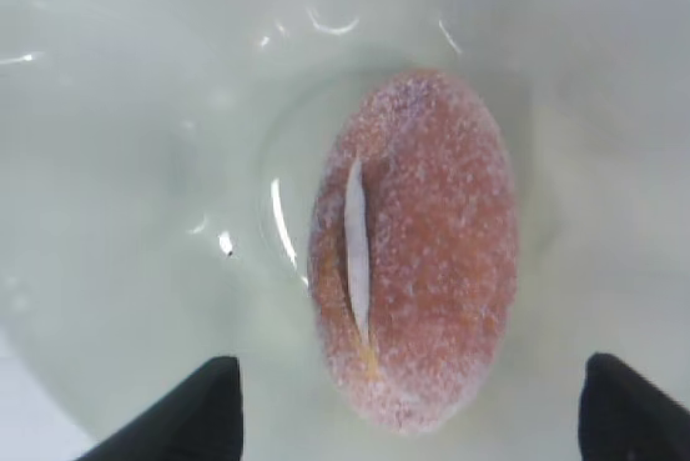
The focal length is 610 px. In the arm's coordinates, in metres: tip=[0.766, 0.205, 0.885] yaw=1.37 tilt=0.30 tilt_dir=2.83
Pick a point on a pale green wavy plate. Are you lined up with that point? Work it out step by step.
Pale green wavy plate: at (125, 208)
Going straight down, the gripper lands at: (404, 342)
Gap right in the image ~ -0.086 m
Gap up in the image ~ 0.035 m
Image right, in the arm's axes = (cos(yaw), sin(yaw)) = (cos(1.37), sin(1.37)) = (0.199, 0.980)
Image up, in the arm's axes = (-sin(yaw), cos(yaw)) = (-0.980, 0.199)
Move = gap right * image right + gap up * image up = -0.086 * (0.199, 0.980) + 0.035 * (-0.980, 0.199) = (-0.051, -0.077) m
New position = tip + move = (0.766, 0.205) + (-0.051, -0.077) = (0.715, 0.128) m
Distance to move = sqrt((-0.051)**2 + (-0.077)**2) = 0.092 m
Lined up (within 0.02 m)? 0.092 >= 0.02, so no
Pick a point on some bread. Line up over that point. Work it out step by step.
Bread: at (414, 252)
Going straight down, the gripper lands at: (404, 342)
Gap right in the image ~ 0.002 m
Gap up in the image ~ 0.024 m
Image right, in the arm's axes = (cos(yaw), sin(yaw)) = (cos(1.37), sin(1.37)) = (0.199, 0.980)
Image up, in the arm's axes = (-sin(yaw), cos(yaw)) = (-0.980, 0.199)
Move = gap right * image right + gap up * image up = 0.002 * (0.199, 0.980) + 0.024 * (-0.980, 0.199) = (-0.023, 0.007) m
New position = tip + move = (0.766, 0.205) + (-0.023, 0.007) = (0.743, 0.212) m
Distance to move = sqrt((-0.023)**2 + 0.007**2) = 0.024 m
Lined up already (within 0.02 m)? 0.024 >= 0.02, so no
